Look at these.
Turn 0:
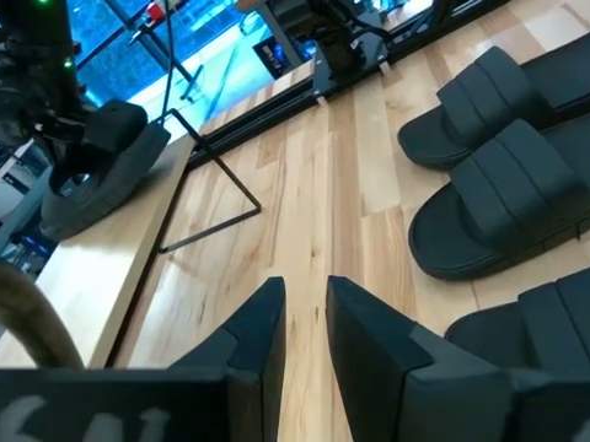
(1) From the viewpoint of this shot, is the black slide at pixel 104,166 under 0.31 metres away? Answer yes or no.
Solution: No
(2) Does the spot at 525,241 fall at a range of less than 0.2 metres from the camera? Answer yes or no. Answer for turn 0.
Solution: No
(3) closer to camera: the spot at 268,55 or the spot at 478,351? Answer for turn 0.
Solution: spot at 478,351
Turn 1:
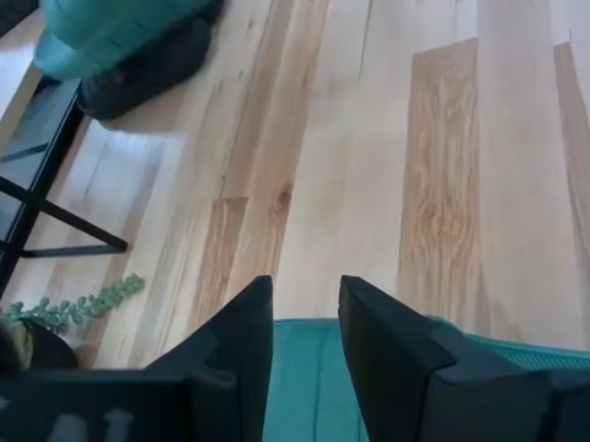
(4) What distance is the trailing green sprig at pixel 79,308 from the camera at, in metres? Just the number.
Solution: 0.361
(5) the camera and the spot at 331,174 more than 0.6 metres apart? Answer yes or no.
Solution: No
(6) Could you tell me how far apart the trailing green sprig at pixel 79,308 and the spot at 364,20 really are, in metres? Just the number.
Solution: 0.377
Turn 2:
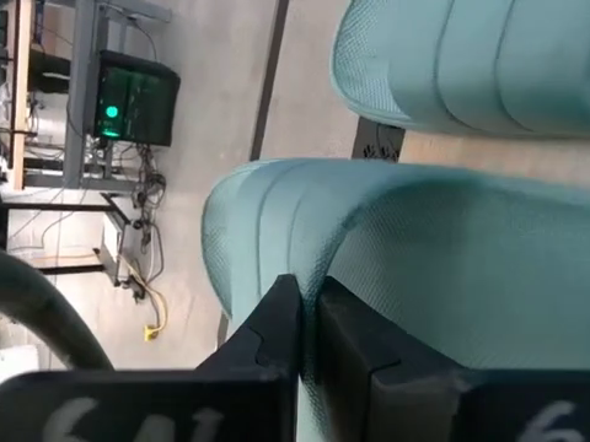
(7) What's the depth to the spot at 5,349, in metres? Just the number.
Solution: 4.501
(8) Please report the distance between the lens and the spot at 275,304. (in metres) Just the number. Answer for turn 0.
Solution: 0.084
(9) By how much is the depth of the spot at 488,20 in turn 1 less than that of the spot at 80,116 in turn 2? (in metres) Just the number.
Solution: 2.062
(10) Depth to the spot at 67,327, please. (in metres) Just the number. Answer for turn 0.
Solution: 0.317
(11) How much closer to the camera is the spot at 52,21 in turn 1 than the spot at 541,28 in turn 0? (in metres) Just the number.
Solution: 0.215
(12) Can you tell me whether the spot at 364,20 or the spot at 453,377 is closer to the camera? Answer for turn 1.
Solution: spot at 453,377
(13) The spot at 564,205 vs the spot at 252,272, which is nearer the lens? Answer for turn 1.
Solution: spot at 564,205
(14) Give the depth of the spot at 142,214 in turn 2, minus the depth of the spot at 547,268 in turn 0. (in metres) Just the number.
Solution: 2.616
